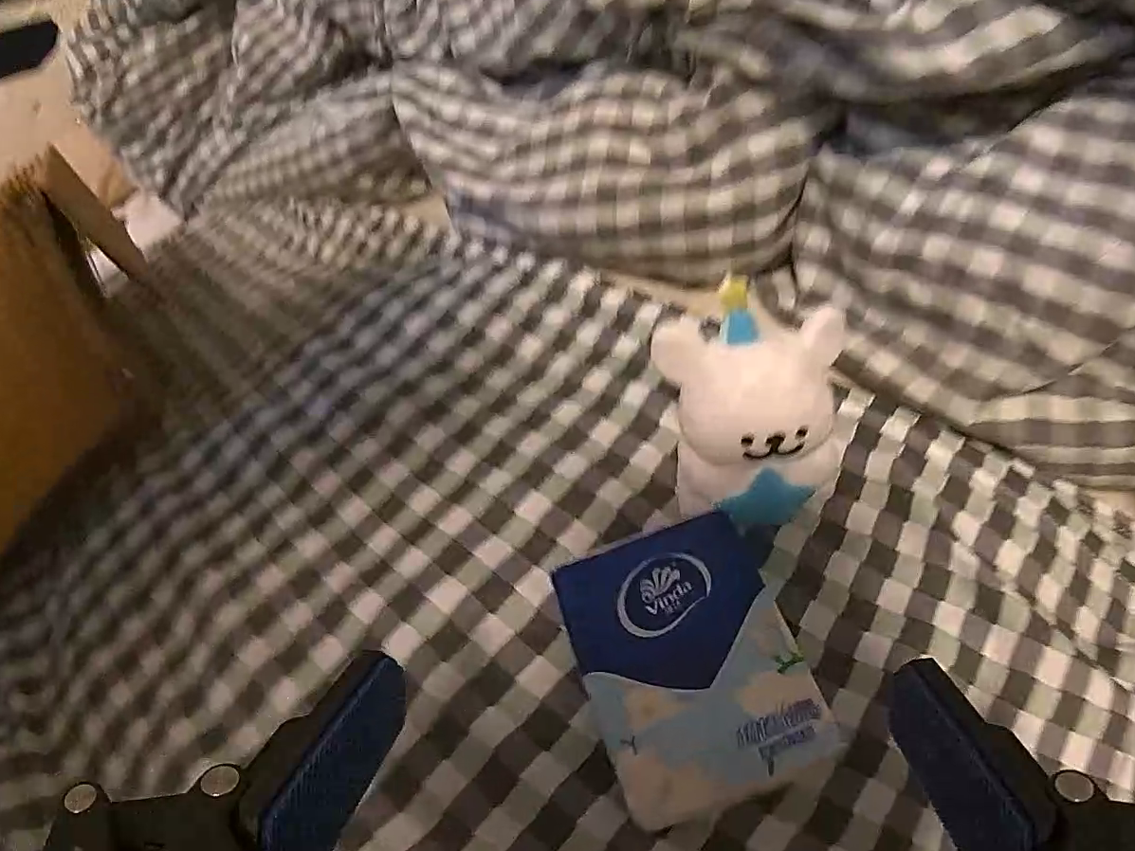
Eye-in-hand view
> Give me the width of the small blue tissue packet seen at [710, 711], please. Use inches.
2.0 in
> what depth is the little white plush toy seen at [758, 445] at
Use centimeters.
15.5 cm
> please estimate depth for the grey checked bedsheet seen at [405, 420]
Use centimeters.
21.4 cm
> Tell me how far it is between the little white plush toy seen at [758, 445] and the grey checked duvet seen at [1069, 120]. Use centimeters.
16.4 cm
